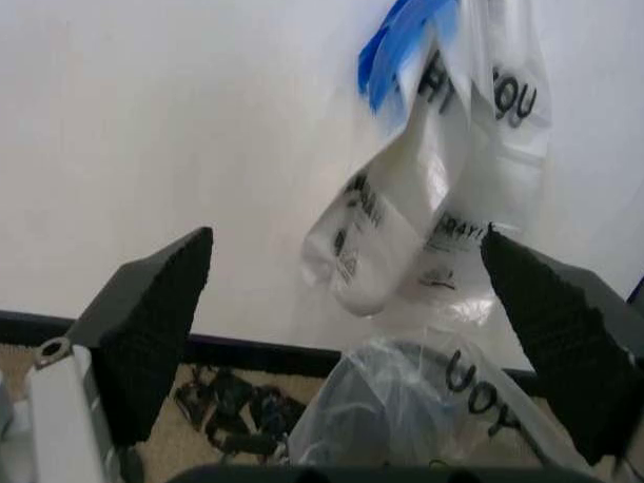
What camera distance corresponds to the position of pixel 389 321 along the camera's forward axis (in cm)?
59.6

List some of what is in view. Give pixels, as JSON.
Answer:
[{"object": "bag", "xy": [435, 385]}]

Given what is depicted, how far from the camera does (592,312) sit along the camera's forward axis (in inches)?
3.31

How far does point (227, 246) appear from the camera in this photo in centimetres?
50.3

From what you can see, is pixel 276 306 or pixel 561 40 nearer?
pixel 561 40

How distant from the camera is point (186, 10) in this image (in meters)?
0.370

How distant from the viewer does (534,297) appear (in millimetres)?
105

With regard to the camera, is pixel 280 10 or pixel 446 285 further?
pixel 446 285

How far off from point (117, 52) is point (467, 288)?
0.511 m

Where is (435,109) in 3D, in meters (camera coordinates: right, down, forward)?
(0.122, -0.107, 0.367)

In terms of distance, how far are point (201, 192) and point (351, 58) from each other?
23.6 cm

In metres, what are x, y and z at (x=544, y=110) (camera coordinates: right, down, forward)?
(0.279, -0.124, 0.429)

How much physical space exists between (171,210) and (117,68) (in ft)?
0.478

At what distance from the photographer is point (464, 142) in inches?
13.95

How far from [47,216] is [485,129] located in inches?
22.69

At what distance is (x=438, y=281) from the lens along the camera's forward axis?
0.510 meters

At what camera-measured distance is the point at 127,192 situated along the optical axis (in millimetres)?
448
